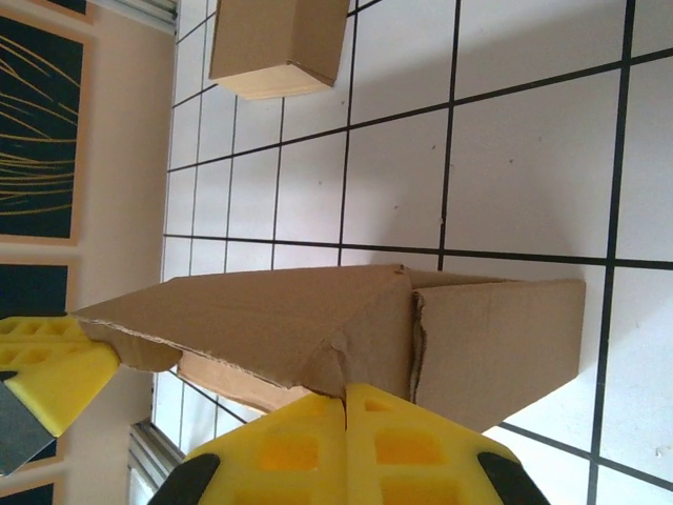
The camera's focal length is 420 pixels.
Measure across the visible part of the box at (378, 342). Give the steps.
Real span ≈ 24.0 cm
Endpoints: (76, 317), (577, 359)
Span in the image = √((577 - 76)² + (359 - 317)²) = 503 px
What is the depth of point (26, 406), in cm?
17.1
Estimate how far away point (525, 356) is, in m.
0.167
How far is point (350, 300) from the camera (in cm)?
10.8
